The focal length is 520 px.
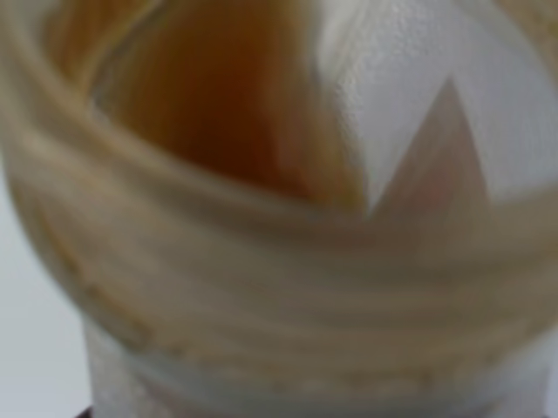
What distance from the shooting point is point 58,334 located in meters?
0.296

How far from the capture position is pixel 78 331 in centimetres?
30.8

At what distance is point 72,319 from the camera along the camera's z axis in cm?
30.0

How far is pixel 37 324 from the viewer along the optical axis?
0.280m

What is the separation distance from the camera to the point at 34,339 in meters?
0.282

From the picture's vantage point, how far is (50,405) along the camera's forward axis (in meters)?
0.317

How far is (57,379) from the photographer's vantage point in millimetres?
312
